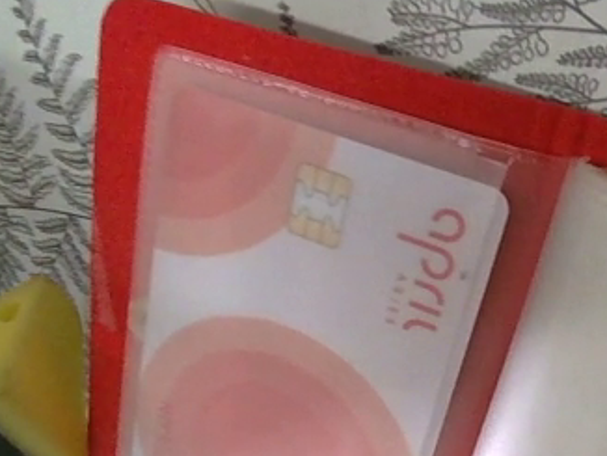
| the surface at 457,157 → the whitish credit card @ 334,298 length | 1.1 inches. |
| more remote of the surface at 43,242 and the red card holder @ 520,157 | The surface at 43,242. |
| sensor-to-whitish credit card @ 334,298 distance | 4.2 inches. |
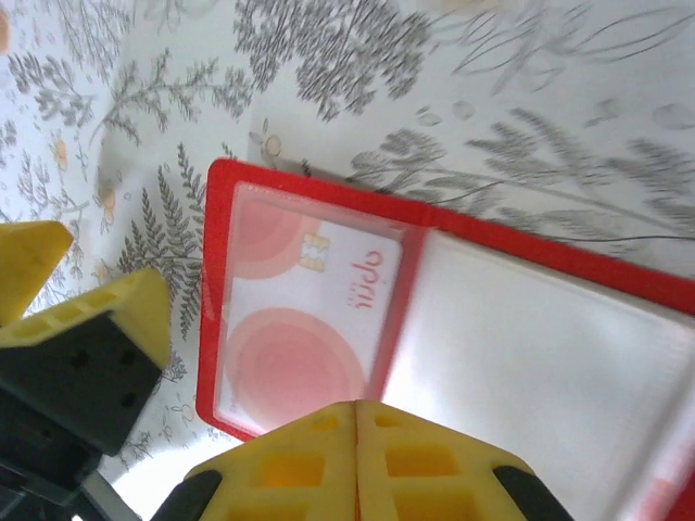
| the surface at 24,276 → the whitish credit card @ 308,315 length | 7.2 inches. |
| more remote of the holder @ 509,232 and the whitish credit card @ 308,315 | The whitish credit card. |
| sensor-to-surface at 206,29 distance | 6.6 inches. |
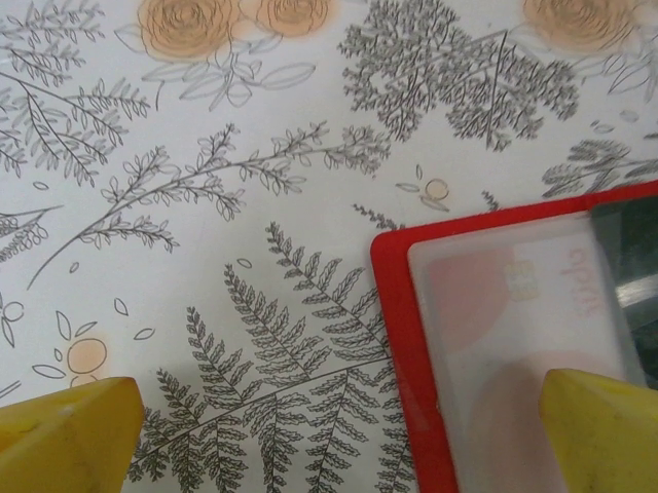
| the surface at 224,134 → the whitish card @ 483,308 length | 4.1 inches. |
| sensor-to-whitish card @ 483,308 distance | 4.8 inches. |
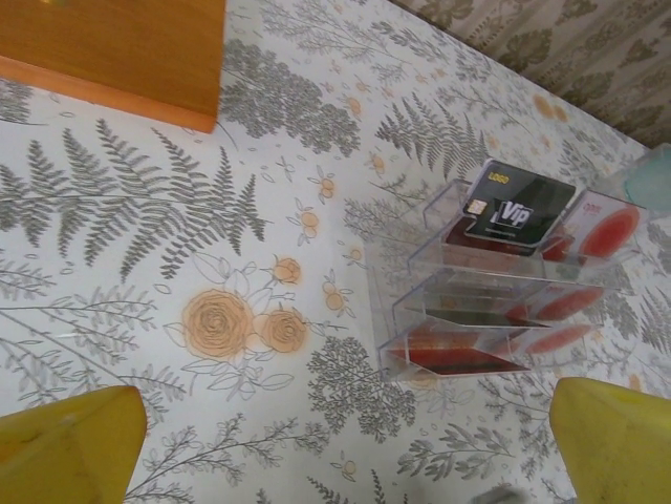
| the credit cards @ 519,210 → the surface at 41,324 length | 10.7 inches. |
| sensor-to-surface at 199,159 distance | 10.5 inches. |
